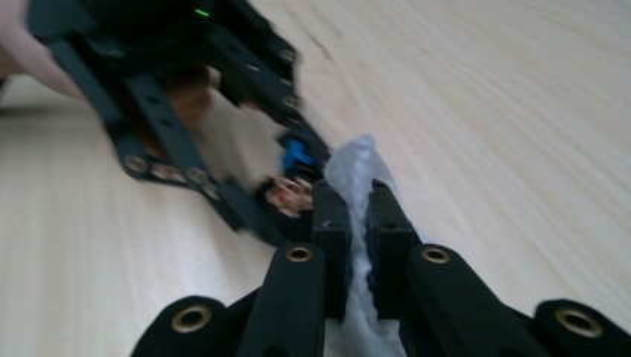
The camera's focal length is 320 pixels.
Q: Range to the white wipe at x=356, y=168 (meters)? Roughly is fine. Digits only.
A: 0.09
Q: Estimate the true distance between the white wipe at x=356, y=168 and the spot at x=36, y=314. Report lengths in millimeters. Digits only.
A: 182
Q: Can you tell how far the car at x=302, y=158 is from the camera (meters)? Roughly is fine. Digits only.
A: 0.14
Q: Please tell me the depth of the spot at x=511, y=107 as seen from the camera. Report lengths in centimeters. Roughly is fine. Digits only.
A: 24
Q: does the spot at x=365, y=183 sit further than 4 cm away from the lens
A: yep
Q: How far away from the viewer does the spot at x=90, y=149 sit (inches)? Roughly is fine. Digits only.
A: 9
